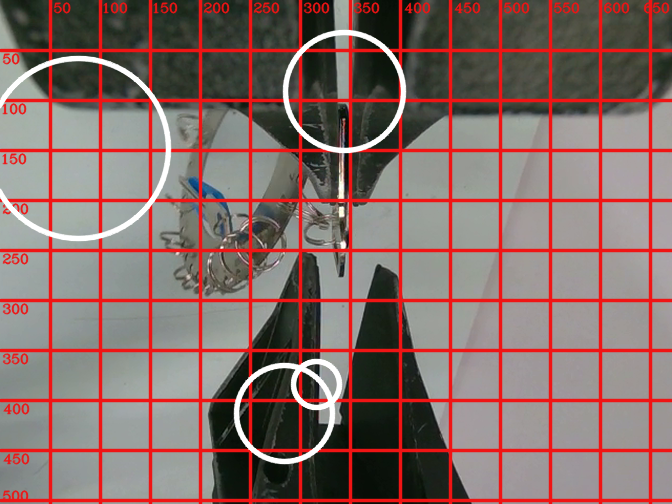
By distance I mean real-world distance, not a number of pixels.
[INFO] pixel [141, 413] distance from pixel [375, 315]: 0.361 m
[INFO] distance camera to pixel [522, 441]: 0.713 m
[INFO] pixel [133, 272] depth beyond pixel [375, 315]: 0.208 m
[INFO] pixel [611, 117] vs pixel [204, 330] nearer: Pixel [204, 330]
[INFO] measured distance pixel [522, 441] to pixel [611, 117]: 0.505 m
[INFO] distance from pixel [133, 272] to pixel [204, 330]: 0.099 m
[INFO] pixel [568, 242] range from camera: 0.667 m
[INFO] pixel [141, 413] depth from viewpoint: 0.450 m
